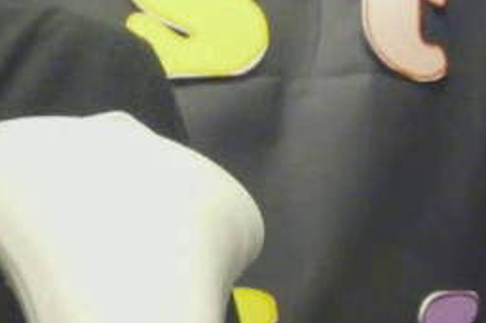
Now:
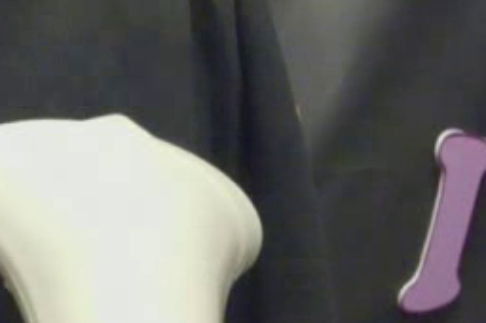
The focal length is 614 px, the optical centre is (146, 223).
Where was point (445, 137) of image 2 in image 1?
[429, 302]
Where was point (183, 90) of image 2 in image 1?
out of view
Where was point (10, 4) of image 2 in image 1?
out of view
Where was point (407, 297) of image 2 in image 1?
out of view
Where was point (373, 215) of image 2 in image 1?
out of view
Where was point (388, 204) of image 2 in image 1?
out of view
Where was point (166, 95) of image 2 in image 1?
out of view
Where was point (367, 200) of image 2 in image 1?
out of view
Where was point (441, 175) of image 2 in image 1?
out of view
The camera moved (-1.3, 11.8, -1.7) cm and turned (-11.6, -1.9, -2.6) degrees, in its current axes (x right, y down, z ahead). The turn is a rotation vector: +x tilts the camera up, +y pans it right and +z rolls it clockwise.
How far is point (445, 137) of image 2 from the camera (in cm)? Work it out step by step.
Same point in image 1: (429, 302)
Lens distortion: too large to triangulate
Depth by eye ≈ 78.4 cm
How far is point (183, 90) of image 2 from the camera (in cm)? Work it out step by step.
Same point in image 1: out of view, so can't triangulate
Depth by eye ≈ 25.0 cm
